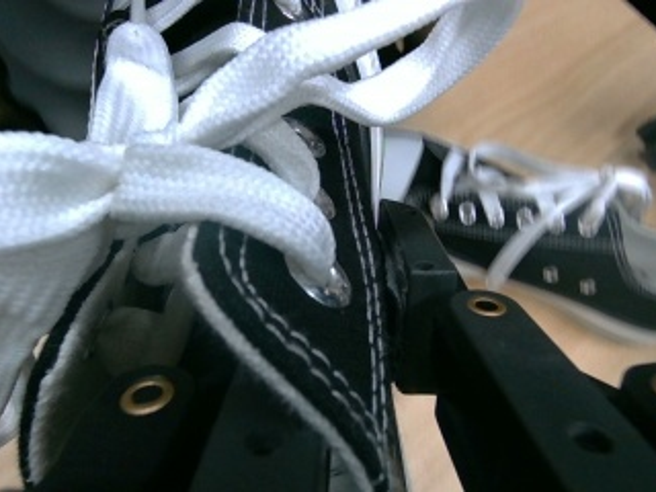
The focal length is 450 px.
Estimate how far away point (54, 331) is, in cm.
7.3
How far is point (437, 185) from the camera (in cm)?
26.4
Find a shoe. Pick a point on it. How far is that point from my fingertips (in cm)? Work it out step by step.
Where the fingertips would meet: pixel (370, 275), depth ≈ 11.4 cm
Shoe: pixel (536, 220), depth ≈ 25.0 cm
Ahead = object depth - fingertip depth = 25.0 - 11.4 = 13.6 cm
Right of the fingertips ≈ 10.5 cm
Down from the fingertips ≈ -2.2 cm
Total distance = √(ahead² + right² + down²) = √(13.6² + 10.5² + (-2.2)²) = 17.3 cm
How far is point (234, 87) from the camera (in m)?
0.075
